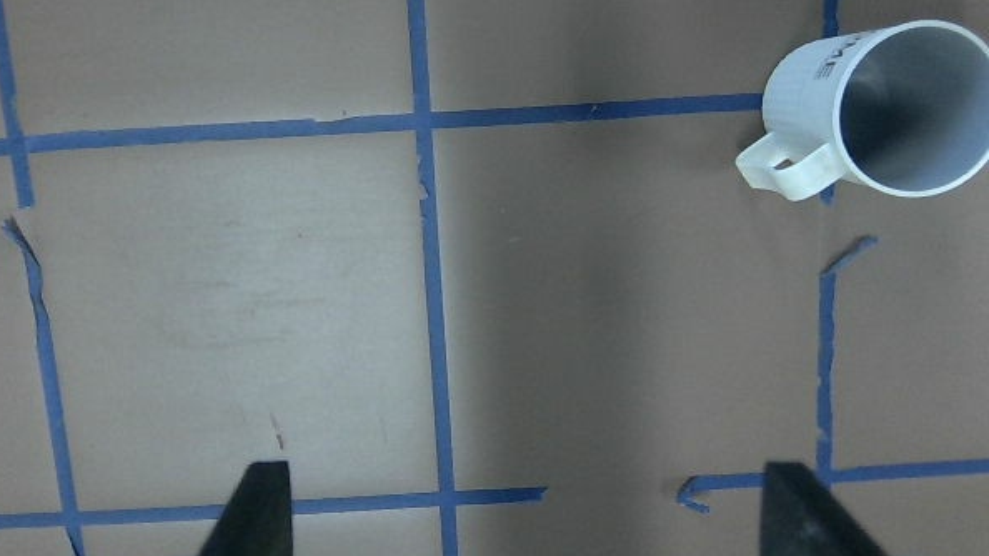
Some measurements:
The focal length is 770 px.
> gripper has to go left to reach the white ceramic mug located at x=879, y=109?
no
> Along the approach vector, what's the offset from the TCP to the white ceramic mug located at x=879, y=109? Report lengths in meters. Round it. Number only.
0.30
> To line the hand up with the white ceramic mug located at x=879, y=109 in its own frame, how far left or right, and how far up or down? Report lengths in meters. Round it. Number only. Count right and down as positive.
0.23, -0.08
